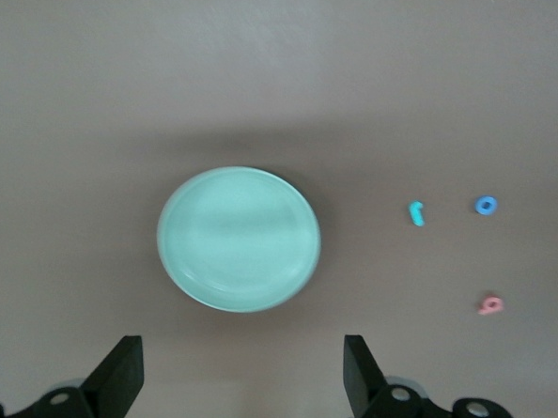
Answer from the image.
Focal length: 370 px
Q: Determine the left-right offset of the green plate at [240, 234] from the fingertips. No need to be exact.
A: About 25 mm to the left.
Q: Question for the scene: gripper goes 170 mm ahead in its facing direction — is the green plate still beyond it?
A: yes
